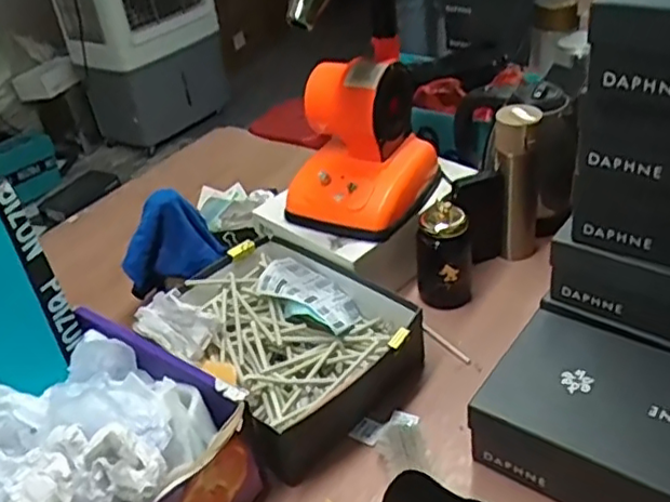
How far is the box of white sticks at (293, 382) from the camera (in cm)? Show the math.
Opposite edges: (223, 257), (367, 414)
Physical span ≈ 28.4 cm
Apparent span = sqrt((367 - 223)^2 + (414 - 257)^2) = 213 px
Focal length ≈ 690 px
Depth = focal length * physical span / apparent span = 690 * 28.4 / 213 = 92.0 cm
